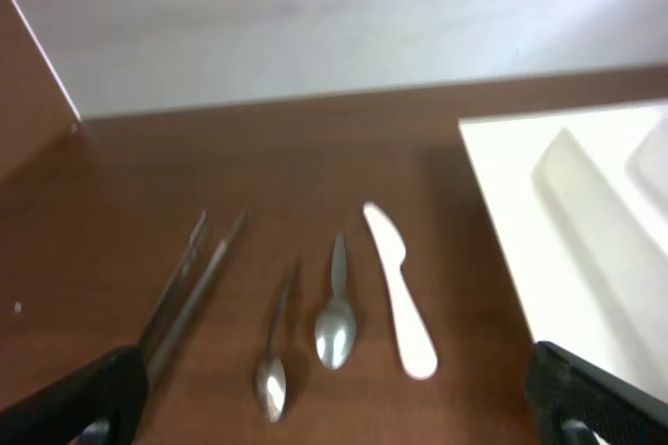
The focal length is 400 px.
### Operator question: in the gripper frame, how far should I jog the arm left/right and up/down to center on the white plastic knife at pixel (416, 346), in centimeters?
Right by 5.2 centimeters, then down by 11.9 centimeters

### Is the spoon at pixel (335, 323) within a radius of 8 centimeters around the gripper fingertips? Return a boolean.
False

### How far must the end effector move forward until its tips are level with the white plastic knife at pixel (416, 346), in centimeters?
13.3 centimeters

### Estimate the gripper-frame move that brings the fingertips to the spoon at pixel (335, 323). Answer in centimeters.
Left by 0.2 centimeters, then down by 11.0 centimeters, then forward by 14.6 centimeters

